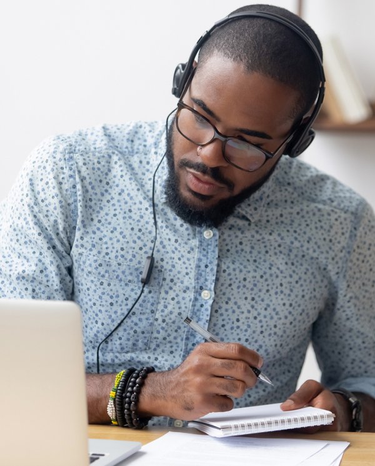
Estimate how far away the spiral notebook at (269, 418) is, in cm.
133.3
